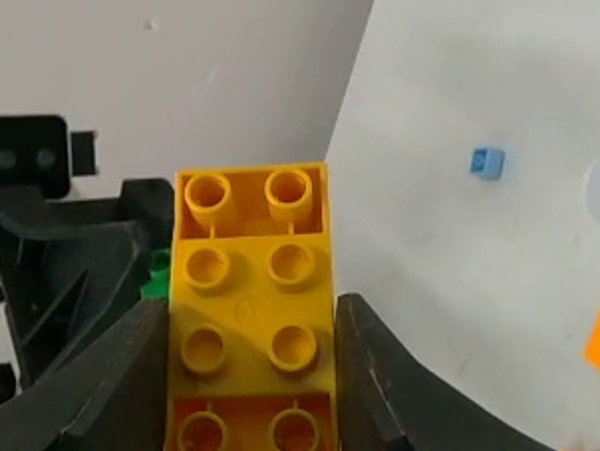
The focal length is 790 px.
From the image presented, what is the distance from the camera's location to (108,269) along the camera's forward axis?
0.25 m

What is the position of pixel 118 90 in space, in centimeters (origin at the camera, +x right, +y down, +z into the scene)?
(-15.7, -11.7, 67.3)

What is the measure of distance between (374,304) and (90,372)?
0.45m

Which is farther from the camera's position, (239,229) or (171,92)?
(171,92)

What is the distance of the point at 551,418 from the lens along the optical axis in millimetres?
365

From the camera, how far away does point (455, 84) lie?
0.50 m

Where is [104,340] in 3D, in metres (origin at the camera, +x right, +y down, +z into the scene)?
(-0.030, 0.017, 0.118)

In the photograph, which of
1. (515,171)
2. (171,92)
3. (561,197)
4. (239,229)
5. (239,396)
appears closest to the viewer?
(239,396)

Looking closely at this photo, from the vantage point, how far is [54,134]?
0.37 meters

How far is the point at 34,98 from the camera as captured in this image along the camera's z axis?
0.65 meters

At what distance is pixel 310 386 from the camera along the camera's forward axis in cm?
14.1

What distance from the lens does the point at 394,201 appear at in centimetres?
54.8

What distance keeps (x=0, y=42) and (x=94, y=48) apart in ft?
0.24

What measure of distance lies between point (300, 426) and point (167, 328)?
0.03 m

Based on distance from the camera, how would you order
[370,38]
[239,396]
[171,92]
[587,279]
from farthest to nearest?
[171,92] → [370,38] → [587,279] → [239,396]

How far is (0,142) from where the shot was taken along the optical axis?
35.4 cm

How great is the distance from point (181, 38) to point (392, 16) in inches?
7.34

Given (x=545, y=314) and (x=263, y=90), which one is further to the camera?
(x=263, y=90)

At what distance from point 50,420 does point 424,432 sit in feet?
0.13

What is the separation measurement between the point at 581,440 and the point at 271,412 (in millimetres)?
249

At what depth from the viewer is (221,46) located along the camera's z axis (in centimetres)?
69.0

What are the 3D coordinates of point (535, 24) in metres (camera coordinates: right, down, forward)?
(0.130, -0.111, 0.434)
